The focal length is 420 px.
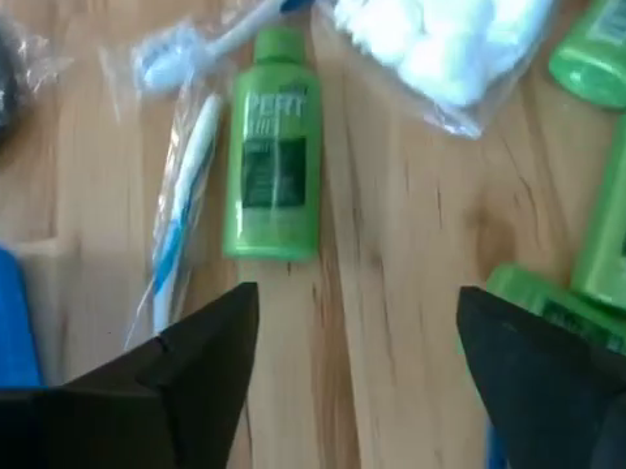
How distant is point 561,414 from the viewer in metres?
0.066

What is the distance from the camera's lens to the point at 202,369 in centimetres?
6.8

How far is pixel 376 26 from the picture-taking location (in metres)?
0.182

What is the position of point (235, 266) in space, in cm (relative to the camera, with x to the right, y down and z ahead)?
(-3.5, 1.4, 19.0)

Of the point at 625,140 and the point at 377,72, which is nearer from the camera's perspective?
the point at 625,140

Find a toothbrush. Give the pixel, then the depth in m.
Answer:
(183, 196), 0.194 m

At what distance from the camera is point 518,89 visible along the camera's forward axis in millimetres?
186

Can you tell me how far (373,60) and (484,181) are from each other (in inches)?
3.00

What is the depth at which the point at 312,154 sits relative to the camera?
0.572 feet

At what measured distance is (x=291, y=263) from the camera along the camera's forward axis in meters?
0.187

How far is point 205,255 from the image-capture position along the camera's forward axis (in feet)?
0.634

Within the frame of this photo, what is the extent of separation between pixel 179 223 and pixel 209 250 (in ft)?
0.060

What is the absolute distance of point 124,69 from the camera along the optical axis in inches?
8.56

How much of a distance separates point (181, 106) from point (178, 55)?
24mm

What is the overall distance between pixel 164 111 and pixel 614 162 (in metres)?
0.199

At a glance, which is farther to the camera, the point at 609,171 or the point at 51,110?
the point at 51,110

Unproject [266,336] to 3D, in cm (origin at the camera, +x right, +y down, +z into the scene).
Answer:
(-2.0, 4.4, 18.3)

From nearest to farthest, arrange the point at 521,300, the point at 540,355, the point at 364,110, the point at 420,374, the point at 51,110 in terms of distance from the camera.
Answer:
the point at 540,355
the point at 521,300
the point at 420,374
the point at 364,110
the point at 51,110
